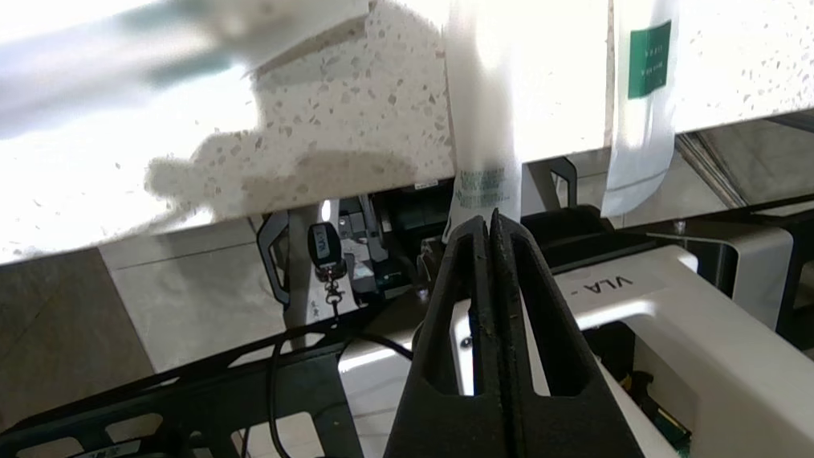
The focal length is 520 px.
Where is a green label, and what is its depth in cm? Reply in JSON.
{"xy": [641, 84], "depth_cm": 22.5}
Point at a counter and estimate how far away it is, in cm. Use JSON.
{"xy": [350, 133], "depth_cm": 21.7}
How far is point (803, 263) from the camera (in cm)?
44.3
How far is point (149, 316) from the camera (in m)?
1.215
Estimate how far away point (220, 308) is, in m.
1.257
